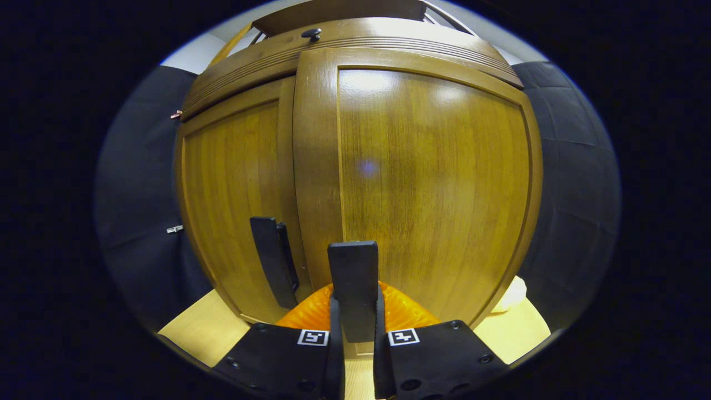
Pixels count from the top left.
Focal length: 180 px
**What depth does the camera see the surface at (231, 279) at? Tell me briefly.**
Depth: 237 mm.

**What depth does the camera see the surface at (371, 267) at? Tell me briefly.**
Depth: 110 mm.

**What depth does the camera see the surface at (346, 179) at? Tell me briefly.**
Depth: 172 mm.

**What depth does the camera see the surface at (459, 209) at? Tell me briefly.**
Depth: 182 mm.

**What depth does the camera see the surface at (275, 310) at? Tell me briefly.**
Depth: 250 mm.

